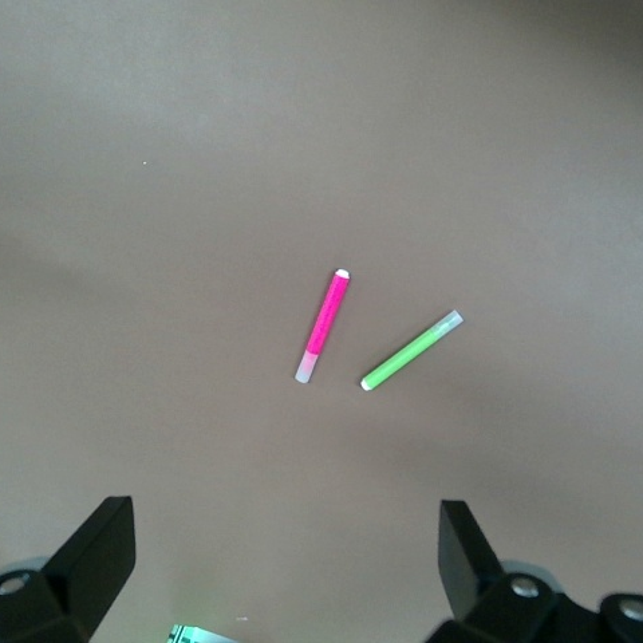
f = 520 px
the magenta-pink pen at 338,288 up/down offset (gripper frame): up 0.051 metres
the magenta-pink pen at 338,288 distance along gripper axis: 0.396 metres
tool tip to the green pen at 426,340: 0.420 metres
